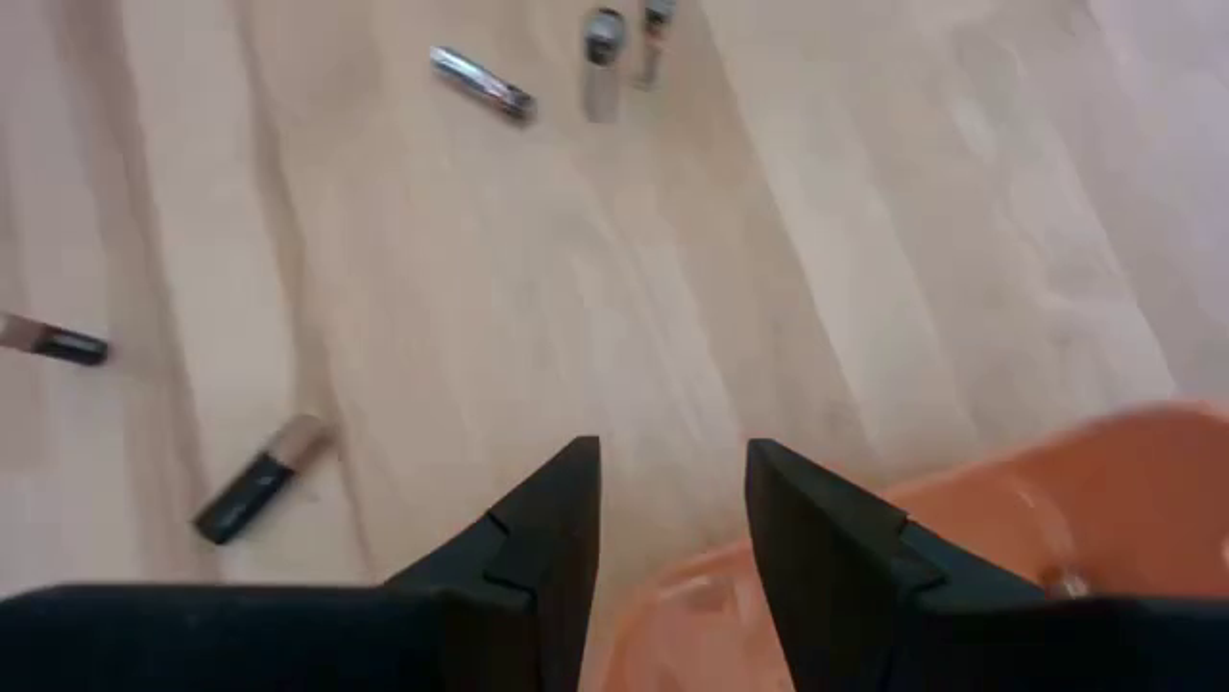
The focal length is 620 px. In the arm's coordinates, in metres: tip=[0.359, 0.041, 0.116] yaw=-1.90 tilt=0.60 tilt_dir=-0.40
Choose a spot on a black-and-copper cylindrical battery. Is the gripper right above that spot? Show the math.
Black-and-copper cylindrical battery: at (292, 448)
Going straight down, the gripper lands at: (633, 478)
Offset right in the picture ≈ -0.116 m
Offset up in the picture ≈ 0.008 m
Picture right, in the arm's axes = (cos(yaw), sin(yaw)) = (cos(-1.90), sin(-1.90)) = (-0.323, -0.946)
Picture up, in the arm's axes = (-sin(yaw), cos(yaw)) = (0.946, -0.323)
Move = offset right × picture right + offset up × picture up = -0.116 × (-0.323, -0.946) + 0.008 × (0.946, -0.323) = (0.045, 0.107) m
Target = tip + move = (0.359, 0.041) + (0.045, 0.107) = (0.404, 0.148) m
Length of the move = √(0.045² + 0.107²) = 0.116 m
Lined up (within 0.02 m)? 0.116 ≥ 0.02, so no
